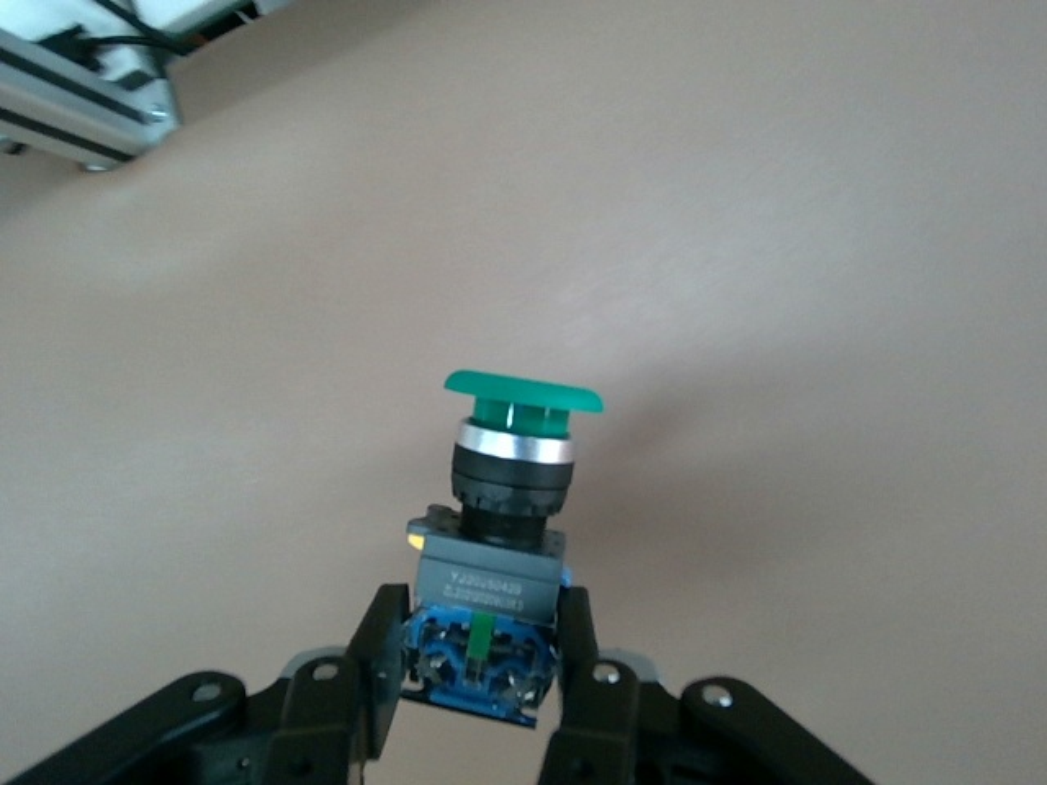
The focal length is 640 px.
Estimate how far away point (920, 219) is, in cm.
33.7
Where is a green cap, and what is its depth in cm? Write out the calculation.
Position in the image: (521, 388)
Opposite edges: (518, 433), (526, 379)
Size in pixels = √((526 - 518)² + (433 - 379)²) = 55 px
True size ≈ 1.2 cm
Depth = focal length · true size / size in pixels = 640 · 1.2 / 55 = 14.0 cm
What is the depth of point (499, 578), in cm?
13.8
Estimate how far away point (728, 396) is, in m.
0.362
